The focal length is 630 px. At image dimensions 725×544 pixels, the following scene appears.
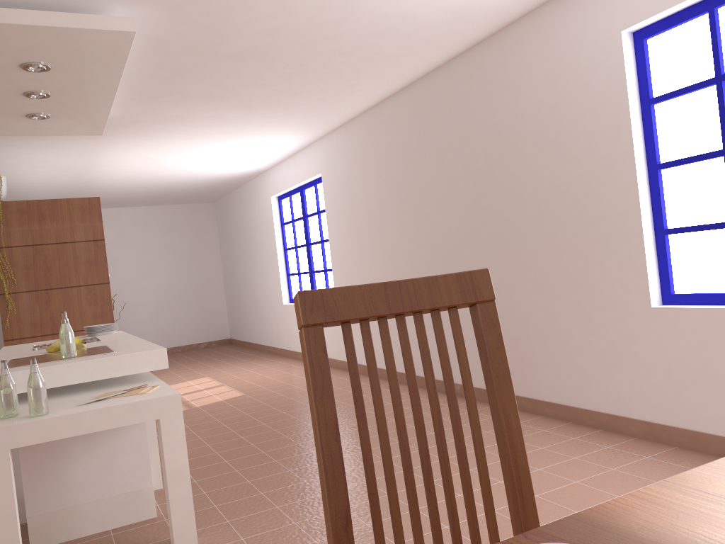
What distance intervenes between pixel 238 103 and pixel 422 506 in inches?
138

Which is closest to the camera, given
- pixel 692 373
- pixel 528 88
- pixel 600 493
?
pixel 600 493

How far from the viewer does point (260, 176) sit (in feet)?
28.3

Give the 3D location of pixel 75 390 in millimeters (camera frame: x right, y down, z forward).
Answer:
(-1398, 578, 3058)

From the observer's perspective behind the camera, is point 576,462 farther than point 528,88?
No

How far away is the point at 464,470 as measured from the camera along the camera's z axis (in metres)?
1.00

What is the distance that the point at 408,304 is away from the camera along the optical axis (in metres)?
1.02

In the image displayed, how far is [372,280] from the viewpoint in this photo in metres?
6.00

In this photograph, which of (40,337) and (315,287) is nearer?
(40,337)

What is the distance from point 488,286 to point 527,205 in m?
3.09

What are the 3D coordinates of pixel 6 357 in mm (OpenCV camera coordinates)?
(-2056, 493, 3628)

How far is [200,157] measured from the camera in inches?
275

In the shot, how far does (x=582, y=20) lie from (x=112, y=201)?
7879mm

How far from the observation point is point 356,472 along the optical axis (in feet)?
11.0

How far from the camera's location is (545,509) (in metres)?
2.61

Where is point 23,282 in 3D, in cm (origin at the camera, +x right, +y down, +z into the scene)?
(-296, 10, 548)

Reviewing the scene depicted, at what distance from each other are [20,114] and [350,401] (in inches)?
126

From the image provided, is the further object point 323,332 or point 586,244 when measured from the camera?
point 586,244

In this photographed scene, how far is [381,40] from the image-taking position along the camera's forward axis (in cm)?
398

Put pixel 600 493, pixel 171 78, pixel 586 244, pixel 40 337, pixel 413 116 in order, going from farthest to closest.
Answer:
pixel 40 337
pixel 413 116
pixel 171 78
pixel 586 244
pixel 600 493

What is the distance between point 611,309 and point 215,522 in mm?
2338

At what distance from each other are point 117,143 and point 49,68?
2559 mm

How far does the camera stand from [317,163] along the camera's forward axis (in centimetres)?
686
